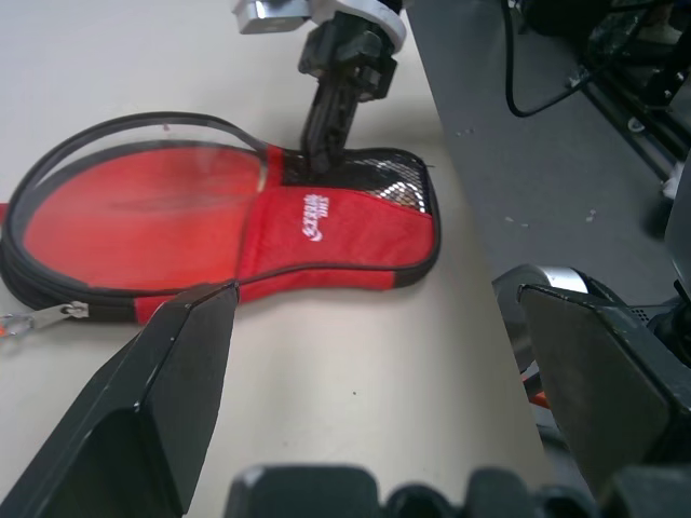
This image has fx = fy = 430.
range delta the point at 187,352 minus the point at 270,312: -0.171 m
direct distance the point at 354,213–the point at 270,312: 0.078 m
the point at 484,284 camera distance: 0.263 m
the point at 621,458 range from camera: 0.067 m
